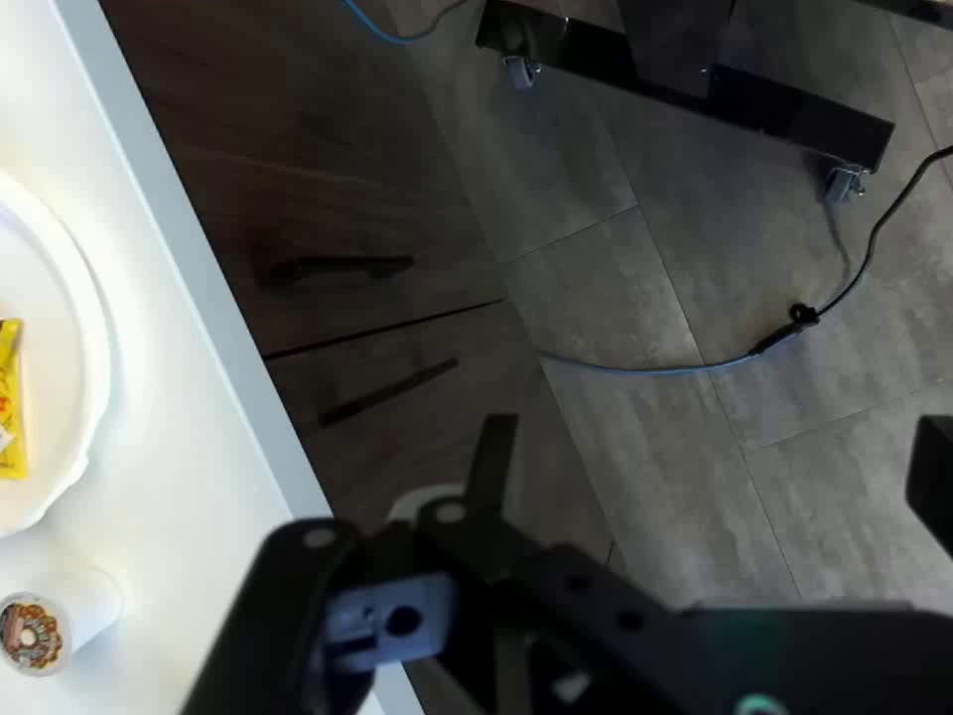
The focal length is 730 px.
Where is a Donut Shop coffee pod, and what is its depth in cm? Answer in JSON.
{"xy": [53, 617], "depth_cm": 39.3}
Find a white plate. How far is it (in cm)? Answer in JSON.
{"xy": [9, 236], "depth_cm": 41.2}
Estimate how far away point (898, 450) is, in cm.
121.0
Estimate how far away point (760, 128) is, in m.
1.068
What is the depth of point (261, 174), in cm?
57.0
